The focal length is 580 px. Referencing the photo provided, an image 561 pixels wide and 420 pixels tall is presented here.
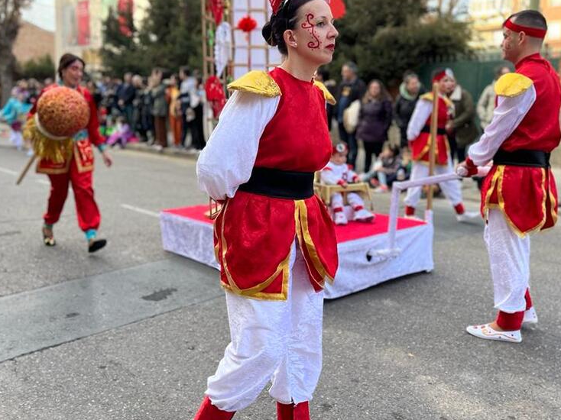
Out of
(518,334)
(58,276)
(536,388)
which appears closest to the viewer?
(536,388)

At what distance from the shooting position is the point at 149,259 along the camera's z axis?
5.46 metres

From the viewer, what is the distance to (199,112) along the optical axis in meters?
14.4

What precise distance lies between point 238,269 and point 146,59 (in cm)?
2039

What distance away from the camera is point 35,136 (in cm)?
536

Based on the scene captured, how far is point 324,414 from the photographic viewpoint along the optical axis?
2.90m

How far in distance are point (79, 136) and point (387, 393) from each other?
3.78 m

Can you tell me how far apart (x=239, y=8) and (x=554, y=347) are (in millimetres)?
4966

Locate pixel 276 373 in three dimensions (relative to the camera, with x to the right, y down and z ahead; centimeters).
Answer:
(-2, 70, 252)

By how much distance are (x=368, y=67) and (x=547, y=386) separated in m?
11.8

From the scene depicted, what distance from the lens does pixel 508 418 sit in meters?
2.88

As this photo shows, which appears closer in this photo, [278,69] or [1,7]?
[278,69]

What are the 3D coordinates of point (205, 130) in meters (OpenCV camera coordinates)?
(-1.87, -1.96, 14.26)

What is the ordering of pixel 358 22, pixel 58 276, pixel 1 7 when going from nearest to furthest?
pixel 58 276, pixel 358 22, pixel 1 7

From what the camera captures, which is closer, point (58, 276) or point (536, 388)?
point (536, 388)

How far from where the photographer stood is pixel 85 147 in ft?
17.8

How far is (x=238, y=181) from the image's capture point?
216 cm

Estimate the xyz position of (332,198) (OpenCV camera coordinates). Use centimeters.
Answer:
(47, -10, 525)

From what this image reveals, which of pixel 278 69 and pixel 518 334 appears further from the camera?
pixel 518 334

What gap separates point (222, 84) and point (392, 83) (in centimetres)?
904

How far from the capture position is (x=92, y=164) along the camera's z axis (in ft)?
18.1

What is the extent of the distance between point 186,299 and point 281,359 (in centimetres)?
215

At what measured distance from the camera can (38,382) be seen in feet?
10.5
